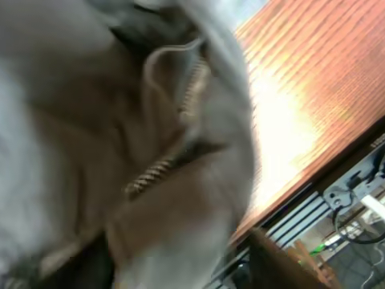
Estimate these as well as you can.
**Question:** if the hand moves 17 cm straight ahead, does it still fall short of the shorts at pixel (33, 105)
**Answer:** no

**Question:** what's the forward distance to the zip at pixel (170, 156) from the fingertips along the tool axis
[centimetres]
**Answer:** roughly 13.3 cm

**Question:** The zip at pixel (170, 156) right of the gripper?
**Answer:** no

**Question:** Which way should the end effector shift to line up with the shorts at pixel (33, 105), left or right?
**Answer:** left

